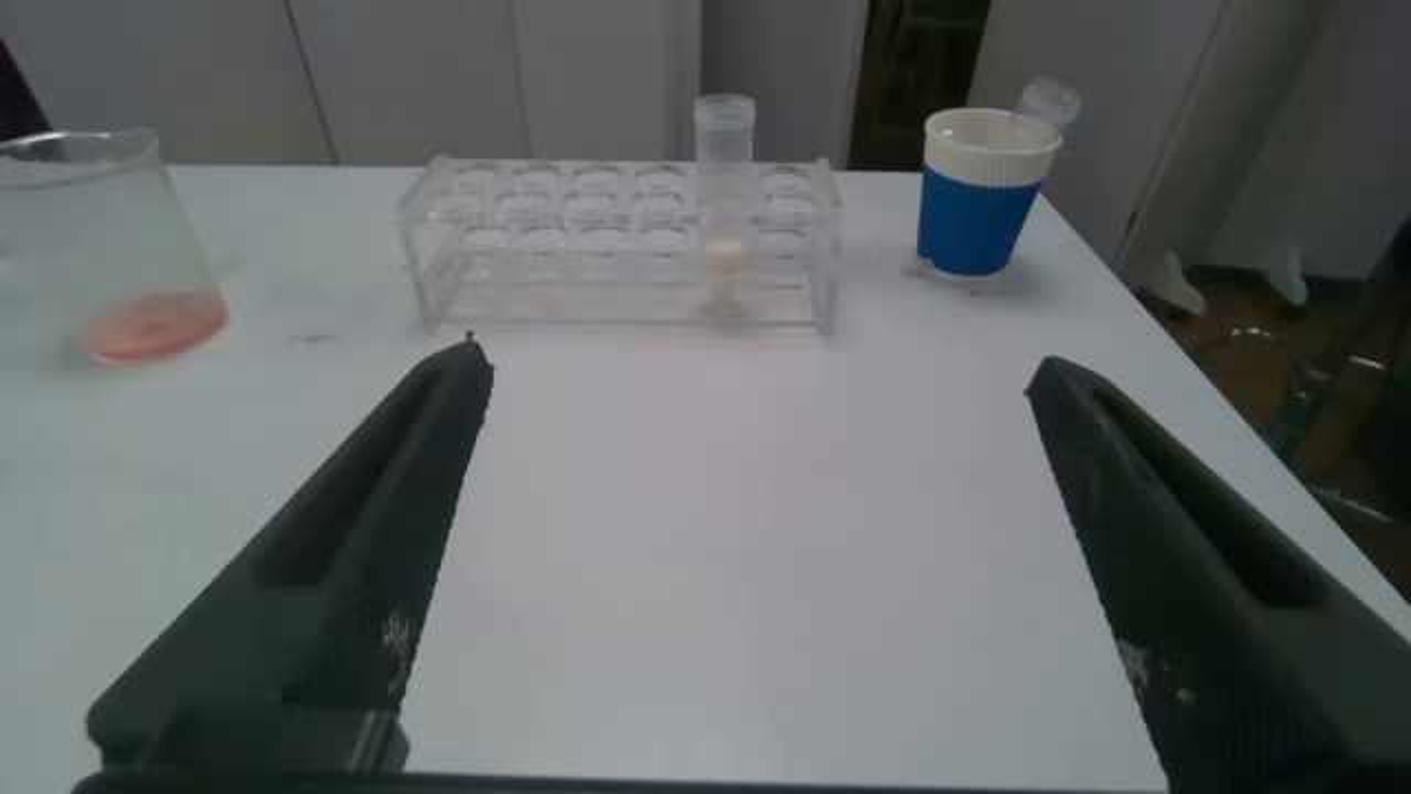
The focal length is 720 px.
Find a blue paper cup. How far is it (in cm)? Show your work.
Position in the image: (977, 197)
Edge pixels: (983, 278), (995, 111)
Size in the image = √((995 − 983)² + (278 − 111)²) = 167 px
Real size ≈ 10.3 cm
Depth = focal length × real size / size in the image = 720 × 10.3 / 167 = 44.4 cm
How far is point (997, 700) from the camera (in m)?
0.24
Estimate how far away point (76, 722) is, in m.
0.24
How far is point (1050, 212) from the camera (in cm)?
54.1
